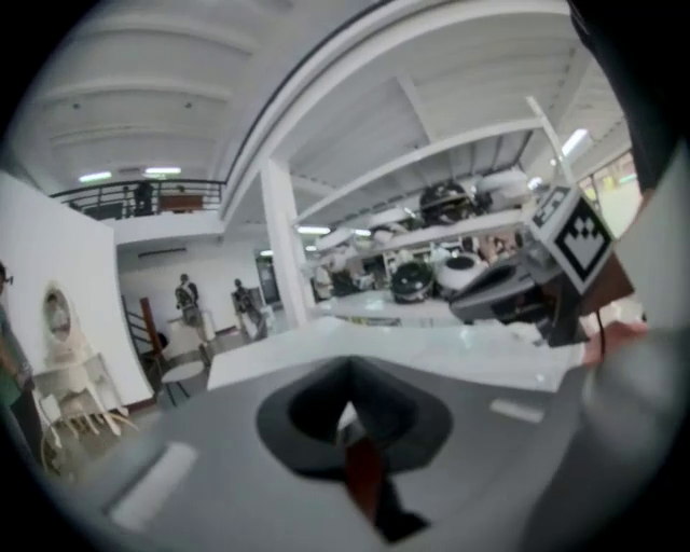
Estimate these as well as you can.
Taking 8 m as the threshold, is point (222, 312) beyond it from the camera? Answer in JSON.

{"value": false}

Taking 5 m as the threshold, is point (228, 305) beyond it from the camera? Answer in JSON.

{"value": false}

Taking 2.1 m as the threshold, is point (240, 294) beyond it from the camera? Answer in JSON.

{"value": true}

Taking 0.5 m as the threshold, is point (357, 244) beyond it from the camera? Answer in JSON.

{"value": true}

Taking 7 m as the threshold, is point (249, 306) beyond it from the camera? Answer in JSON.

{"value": false}

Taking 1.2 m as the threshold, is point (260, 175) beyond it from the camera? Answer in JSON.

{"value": true}

